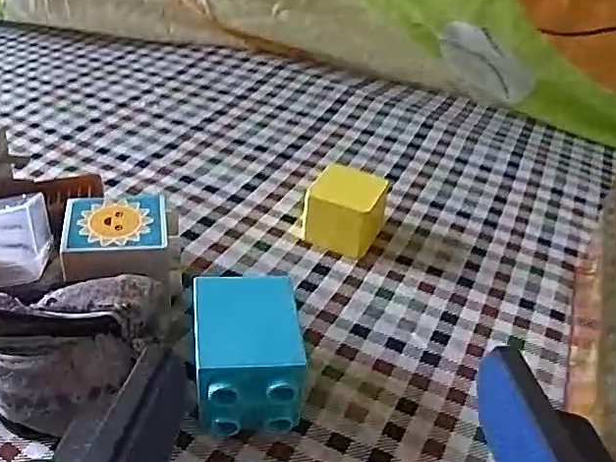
(1) Is the blue block near column 252, row 373 found to the left or right of the yellow block near column 346, row 203 in this wrist-cam image?
Solution: left
(2) If the gripper fingers can only open to 5 cm, is the blue block near column 252, row 373 narrow enough to fit between them? Answer yes or no.
Solution: yes
(3) From the camera's point of view, does the blue block near column 252, row 373 need to move closer or farther to get to the yellow block near column 346, row 203?
Solution: farther
(4) Direction in the image for moving the blue block near column 252, row 373 to the yellow block near column 346, row 203? Answer up or down.
Solution: up
